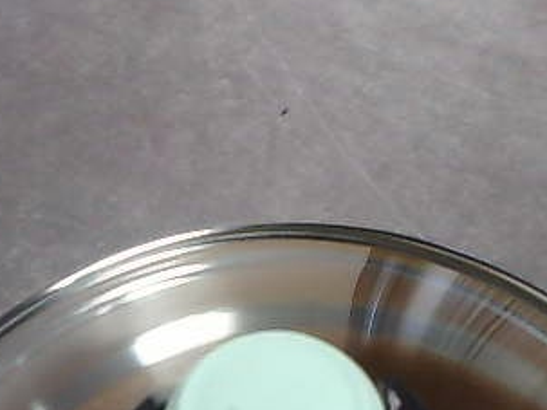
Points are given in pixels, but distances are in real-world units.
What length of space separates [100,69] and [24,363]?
0.386 meters

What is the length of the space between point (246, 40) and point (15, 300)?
9.92 inches

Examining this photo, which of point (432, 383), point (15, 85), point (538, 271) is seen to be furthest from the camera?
point (15, 85)

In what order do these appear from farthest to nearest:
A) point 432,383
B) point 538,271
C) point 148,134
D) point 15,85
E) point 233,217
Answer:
point 15,85
point 148,134
point 233,217
point 538,271
point 432,383

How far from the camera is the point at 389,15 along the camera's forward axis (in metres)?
0.572

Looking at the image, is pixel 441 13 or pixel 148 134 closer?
pixel 148 134

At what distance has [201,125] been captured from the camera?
48.3 centimetres

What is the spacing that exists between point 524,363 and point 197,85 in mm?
381

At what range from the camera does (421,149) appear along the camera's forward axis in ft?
1.505

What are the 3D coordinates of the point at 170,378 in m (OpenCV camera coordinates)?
(-0.022, 0.037, 0.174)

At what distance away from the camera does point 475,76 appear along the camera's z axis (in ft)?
1.679

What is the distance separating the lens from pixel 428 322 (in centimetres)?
17.2

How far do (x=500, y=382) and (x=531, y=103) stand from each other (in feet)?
1.165

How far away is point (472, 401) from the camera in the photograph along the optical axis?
16.4 cm

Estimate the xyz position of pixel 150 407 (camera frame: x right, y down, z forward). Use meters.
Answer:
(-0.018, 0.029, 0.119)

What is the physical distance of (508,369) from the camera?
0.537ft

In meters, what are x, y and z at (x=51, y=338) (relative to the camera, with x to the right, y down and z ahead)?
(-0.046, 0.028, 0.172)

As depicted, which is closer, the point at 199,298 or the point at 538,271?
the point at 199,298

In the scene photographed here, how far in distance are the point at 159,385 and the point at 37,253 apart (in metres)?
0.250

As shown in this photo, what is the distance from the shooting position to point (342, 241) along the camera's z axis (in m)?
0.182

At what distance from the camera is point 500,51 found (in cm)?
53.3

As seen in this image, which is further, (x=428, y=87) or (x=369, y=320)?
(x=428, y=87)

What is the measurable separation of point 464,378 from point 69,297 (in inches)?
3.31
